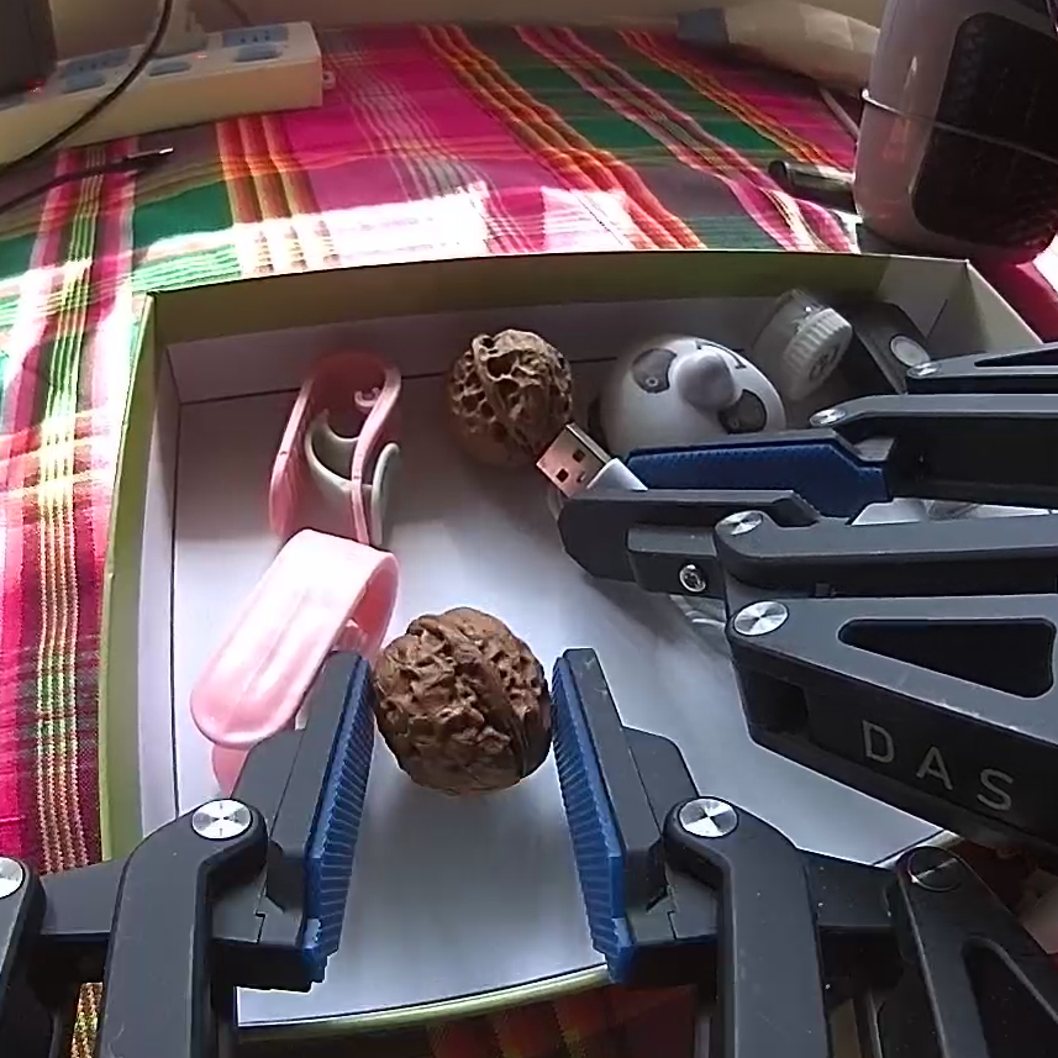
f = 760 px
Question: Do you think the walnut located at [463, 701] is narrow enough for the gripper fingers if they open to 1.1 centimetres?
Answer: No.

Question: Measured from the camera's view, what's the offset of the pink clip located at [333, 479] from the box located at [463, 891] in left/right, up/down and forward/back? (Unit: cm) Positive means left and down and forward.
Answer: [2.6, -6.8, 4.0]

Question: Considering only the vertical axis of the image, is the box located at [463, 891] down or up from the walnut?
Answer: down

